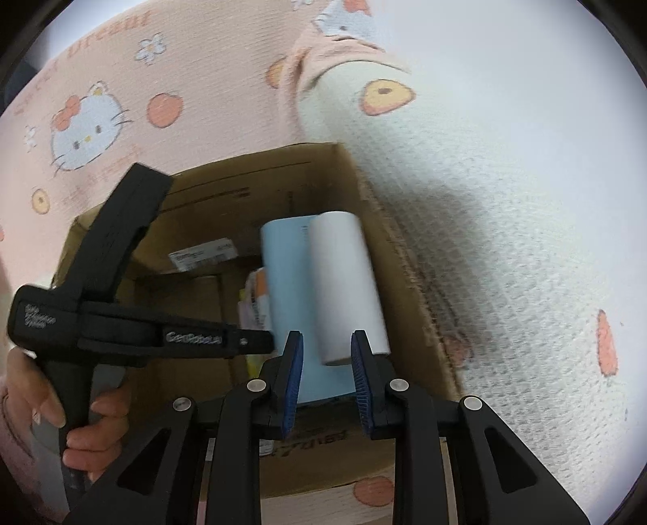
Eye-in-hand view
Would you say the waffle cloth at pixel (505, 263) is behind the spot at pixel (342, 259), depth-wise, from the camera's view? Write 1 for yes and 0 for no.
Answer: 0
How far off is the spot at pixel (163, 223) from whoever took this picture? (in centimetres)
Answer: 22.0 centimetres.
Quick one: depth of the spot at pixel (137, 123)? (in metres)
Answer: 0.285 metres.
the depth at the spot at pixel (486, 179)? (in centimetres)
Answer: Somewhere near 12.9 centimetres.
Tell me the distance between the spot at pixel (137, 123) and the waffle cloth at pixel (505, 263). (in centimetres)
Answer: 52.9 centimetres
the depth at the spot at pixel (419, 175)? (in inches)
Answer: Approximately 6.3 inches.
